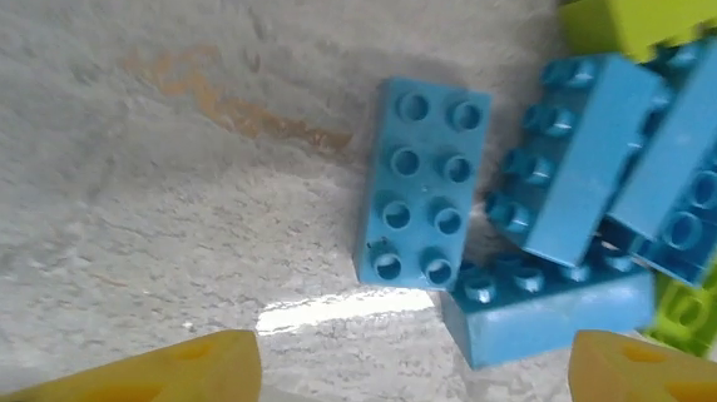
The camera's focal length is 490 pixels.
Is the measured width of the blue lego at (433,127) above 5 centimeters? -> no
Across the image, toward the blue lego at (433,127), which way does the blue brick at (583,128) need to go? Left or right? -> left
Does the blue brick at (583,128) measure less than 5 centimeters in width? -> yes
